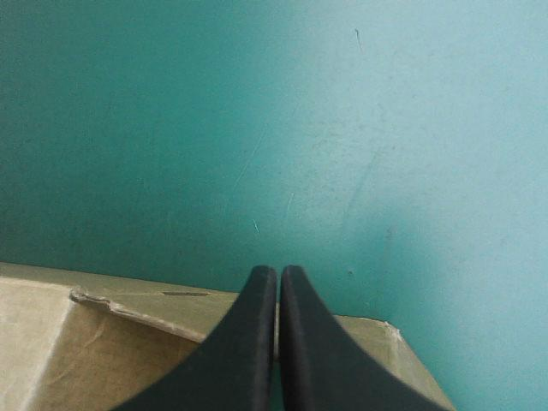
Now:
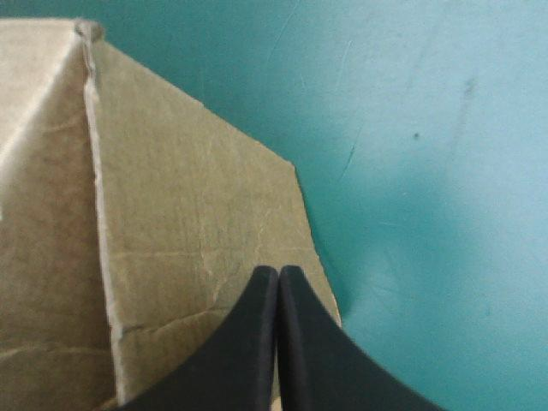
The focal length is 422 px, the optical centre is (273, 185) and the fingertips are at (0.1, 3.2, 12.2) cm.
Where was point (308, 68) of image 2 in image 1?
[260, 215]
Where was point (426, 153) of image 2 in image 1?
[359, 288]
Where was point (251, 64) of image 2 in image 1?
[211, 210]
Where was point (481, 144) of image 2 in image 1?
[401, 280]
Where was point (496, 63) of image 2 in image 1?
[408, 215]
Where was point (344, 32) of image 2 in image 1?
[288, 185]
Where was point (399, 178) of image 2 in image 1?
[339, 309]
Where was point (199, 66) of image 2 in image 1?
[167, 209]
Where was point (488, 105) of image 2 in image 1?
[404, 249]
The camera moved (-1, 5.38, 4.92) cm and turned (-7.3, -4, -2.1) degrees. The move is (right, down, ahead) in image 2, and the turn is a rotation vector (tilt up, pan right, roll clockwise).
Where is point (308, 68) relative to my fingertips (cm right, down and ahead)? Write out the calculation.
Match in image 1: (260, 215)
Lens distortion: small
Corrected for the turn = (260, 215) rotated by (7.3, 4, 2.1) degrees = (289, 161)
Disparity in y = 161 - 68 = 93 px
Pixels from centre = 161 - 185 = -24 px
Depth = (focal length * move down - pixels from centre * move ahead) / disparity = (422 * 5.38 - (-24) * 4.92) / 93 = (2270.36 - (-118.08)) / 93 = 2388.44 / 93 = 25.7 cm
Right of the camera = (x - centre x) * depth / focal length = (308 - 273) * 25.7 / 422 = 2.1 cm
Down from the camera = (y - centre y) * depth / focal length = (68 - 185) * 25.7 / 422 = -7.1 cm
Offset = (right, down, depth) - fingertips = (2.1, -7.1, 25.7) - (0.1, 3.2, 12.2) = (2.0, -10.3, 13.5) cm
Would closing now pinch that exact spot? no
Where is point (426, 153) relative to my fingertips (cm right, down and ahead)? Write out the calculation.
Match in image 1: (359, 288)
Lens distortion: small
Corrected for the turn = (359, 288) rotated by (7.3, 4, 2.1) degrees = (385, 237)
Disparity in y = 237 - 153 = 84 px
Pixels from centre = 237 - 185 = 52 px
Depth = (focal length * move down - pixels from centre * move ahead) / disparity = (422 * 5.38 - 52 * 4.92) / 84 = (2270.36 - 255.84) / 84 = 2014.52 / 84 = 24.0 cm
Right of the camera = (x - centre x) * depth / focal length = (426 - 273) * 24.0 / 422 = 8.7 cm
Down from the camera = (y - centre y) * depth / focal length = (153 - 185) * 24.0 / 422 = -1.8 cm
Offset = (right, down, depth) - fingertips = (8.7, -1.8, 24.0) - (0.1, 3.2, 12.2) = (8.6, -5.0, 11.8) cm
Would closing now pinch that exact spot? no
